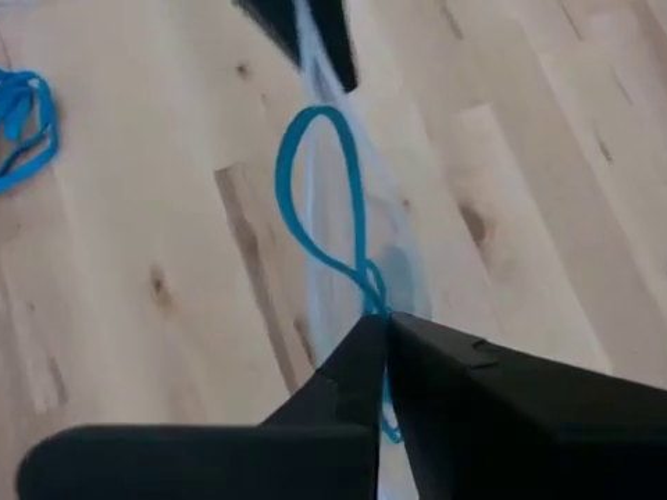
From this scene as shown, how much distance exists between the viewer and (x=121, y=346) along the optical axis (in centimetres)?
25.5

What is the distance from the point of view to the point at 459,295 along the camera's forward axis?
0.856 feet

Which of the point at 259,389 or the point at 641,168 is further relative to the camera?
the point at 641,168

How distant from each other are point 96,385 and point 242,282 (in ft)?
0.323

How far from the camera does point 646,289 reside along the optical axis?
0.262 metres

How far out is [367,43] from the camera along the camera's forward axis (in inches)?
11.43

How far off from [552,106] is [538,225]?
8.0cm

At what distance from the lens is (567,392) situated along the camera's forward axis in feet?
0.179

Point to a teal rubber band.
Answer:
(317, 196)

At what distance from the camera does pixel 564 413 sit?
0.160 ft

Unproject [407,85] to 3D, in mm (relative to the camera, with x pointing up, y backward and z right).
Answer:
(104, -285, 47)

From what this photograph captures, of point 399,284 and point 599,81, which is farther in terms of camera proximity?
point 599,81

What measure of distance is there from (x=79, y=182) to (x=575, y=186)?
0.992 ft

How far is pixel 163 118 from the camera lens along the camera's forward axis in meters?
0.280

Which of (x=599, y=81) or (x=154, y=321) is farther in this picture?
(x=599, y=81)

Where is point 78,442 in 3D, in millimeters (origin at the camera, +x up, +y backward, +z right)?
(-16, -36, -21)

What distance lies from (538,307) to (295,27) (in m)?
0.218

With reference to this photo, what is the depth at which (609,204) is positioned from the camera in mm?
271
